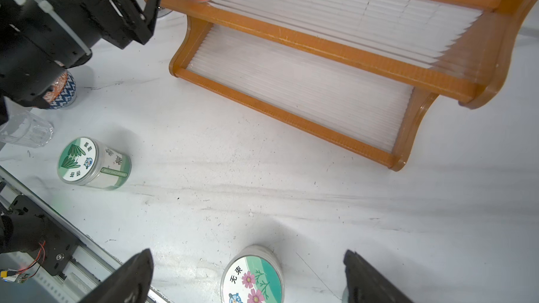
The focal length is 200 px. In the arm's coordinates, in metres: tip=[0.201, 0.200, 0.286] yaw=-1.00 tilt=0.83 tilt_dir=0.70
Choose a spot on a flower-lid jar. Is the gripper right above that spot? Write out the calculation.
Flower-lid jar: pixel (251, 290)
Going straight down, the gripper lands at: (268, 240)
Gap right in the picture ~ -0.019 m
Gap up in the picture ~ -0.051 m
Picture right, in the arm's axes = (cos(yaw), sin(yaw)) = (cos(-1.00), sin(-1.00)) = (0.540, -0.841)
Picture up, in the arm's axes = (-sin(yaw), cos(yaw)) = (0.841, 0.540)
Move = gap right * picture right + gap up * picture up = -0.019 * (0.540, -0.841) + (-0.051) * (0.841, 0.540) = (-0.053, -0.012) m
Goal = tip + move = (0.201, 0.200) + (-0.053, -0.012) = (0.148, 0.188) m
Length of the move = sqrt((-0.053)**2 + (-0.012)**2) = 0.054 m
Lined up (within 0.02 m)? 0.054 >= 0.02, so no
